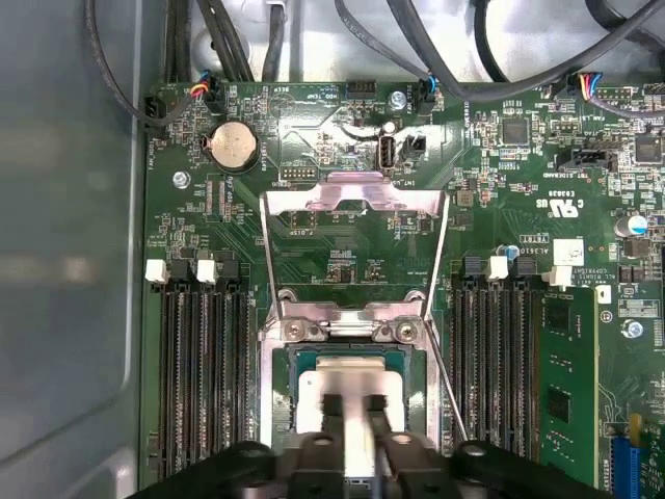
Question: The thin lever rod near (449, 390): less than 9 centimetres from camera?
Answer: No

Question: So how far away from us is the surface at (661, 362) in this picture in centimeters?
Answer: Approximately 17.4 centimetres

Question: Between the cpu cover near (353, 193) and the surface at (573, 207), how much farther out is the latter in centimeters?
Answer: Approximately 4.7 centimetres

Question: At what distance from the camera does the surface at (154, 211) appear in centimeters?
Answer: Approximately 18.0 centimetres

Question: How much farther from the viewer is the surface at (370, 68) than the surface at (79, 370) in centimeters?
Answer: Approximately 5.5 centimetres

